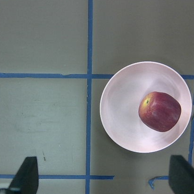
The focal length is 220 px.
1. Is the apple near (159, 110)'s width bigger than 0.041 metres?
Yes
